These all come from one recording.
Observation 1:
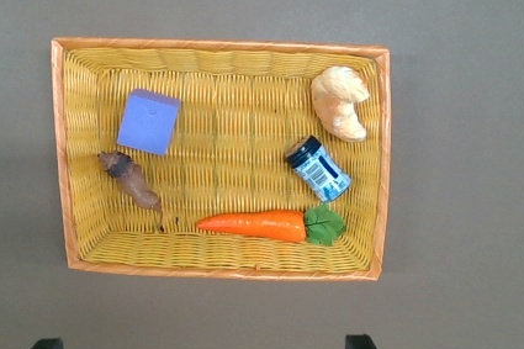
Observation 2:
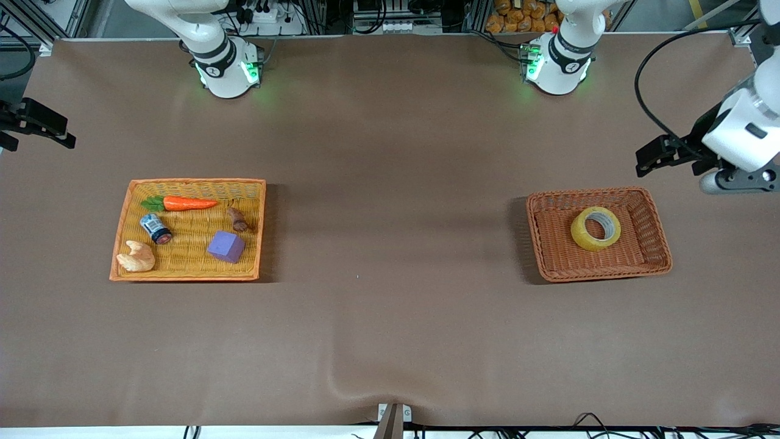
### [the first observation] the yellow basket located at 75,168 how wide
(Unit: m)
I'd estimate 0.281 m.

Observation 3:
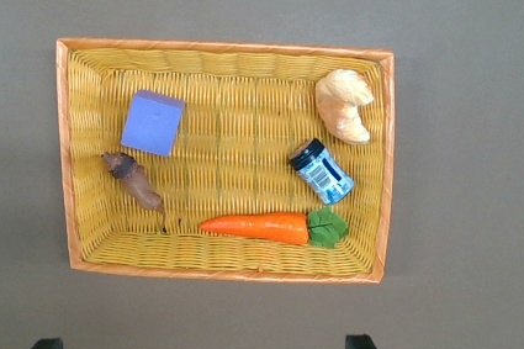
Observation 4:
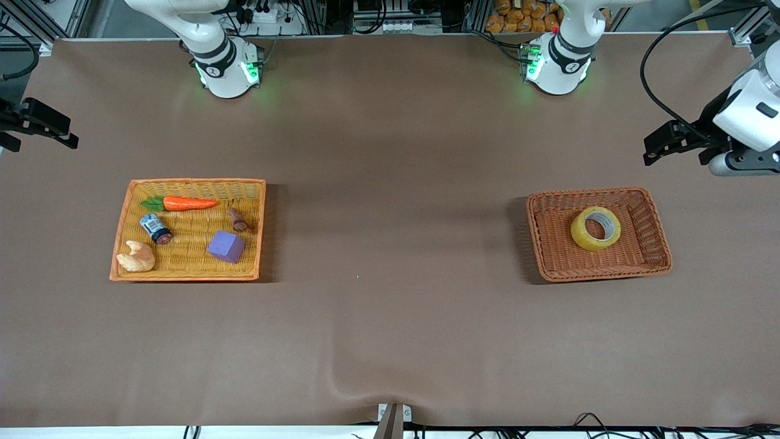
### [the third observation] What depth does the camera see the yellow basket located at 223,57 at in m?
The yellow basket located at 223,57 sits about 0.554 m away.

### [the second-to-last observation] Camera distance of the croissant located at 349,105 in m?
0.555 m from the camera.

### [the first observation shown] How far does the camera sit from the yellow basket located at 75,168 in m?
I'd say 0.587 m.

